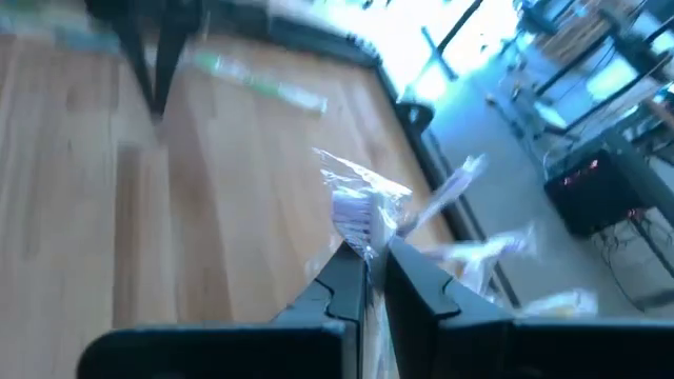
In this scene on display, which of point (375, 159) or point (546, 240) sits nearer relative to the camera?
point (375, 159)

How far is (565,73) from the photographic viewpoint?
334.0 cm

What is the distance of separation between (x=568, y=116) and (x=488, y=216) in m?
2.04

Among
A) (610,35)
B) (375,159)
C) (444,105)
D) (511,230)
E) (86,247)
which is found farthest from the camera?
(610,35)

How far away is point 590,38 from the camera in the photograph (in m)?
3.40

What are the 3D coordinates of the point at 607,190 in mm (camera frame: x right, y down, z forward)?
(1858, 9, 2379)

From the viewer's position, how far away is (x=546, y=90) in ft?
11.21

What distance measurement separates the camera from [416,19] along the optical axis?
3.29 meters

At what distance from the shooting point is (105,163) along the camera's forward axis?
0.31 m

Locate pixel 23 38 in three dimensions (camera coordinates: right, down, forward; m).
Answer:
(-0.321, -0.151, 0.338)

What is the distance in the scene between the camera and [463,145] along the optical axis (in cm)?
237.5

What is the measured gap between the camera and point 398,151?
0.55 m

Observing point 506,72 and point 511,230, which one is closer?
point 511,230

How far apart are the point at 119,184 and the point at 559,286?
2.37 meters

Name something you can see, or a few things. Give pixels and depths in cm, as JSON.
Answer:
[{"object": "wrapped toothbrush", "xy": [363, 212], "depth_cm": 10.0}]

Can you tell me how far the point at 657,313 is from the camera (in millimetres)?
2347

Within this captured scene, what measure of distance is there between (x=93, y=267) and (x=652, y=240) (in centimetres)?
335.4

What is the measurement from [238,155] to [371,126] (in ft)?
0.77
